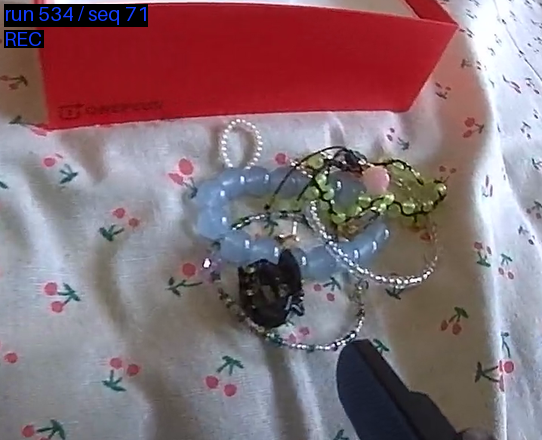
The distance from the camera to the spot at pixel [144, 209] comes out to 162 mm.
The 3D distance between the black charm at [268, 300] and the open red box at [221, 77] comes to 87 mm.
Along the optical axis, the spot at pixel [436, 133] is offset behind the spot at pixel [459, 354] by 65 mm.
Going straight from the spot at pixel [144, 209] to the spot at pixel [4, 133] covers 63 mm.
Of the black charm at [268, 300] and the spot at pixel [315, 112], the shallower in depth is the black charm at [268, 300].
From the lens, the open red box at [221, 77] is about 175 mm away.
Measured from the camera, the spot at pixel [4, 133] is 153 mm away.
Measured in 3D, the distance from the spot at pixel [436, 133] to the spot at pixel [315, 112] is 68 mm.
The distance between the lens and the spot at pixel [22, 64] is 177 mm.
